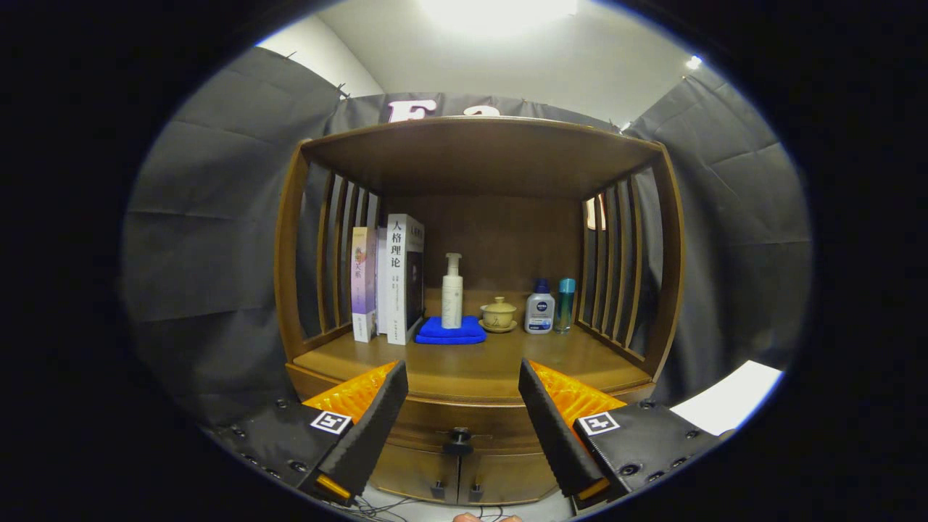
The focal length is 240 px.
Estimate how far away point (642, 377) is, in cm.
24.2
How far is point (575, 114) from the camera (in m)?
1.175
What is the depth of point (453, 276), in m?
0.483
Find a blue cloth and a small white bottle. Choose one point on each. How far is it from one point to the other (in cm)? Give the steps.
Blue cloth: pixel (433, 334), depth: about 41.8 cm
Small white bottle: pixel (452, 281), depth: about 48.0 cm
Difference in the image plane: about 11.4 cm
Depth difference = 48.0 - 41.8 = 6.2 cm
Distance = sqrt(difference in the image plane^2 + depth difference^2) = sqrt(11.4^2 + 6.2^2) = 13.0 cm
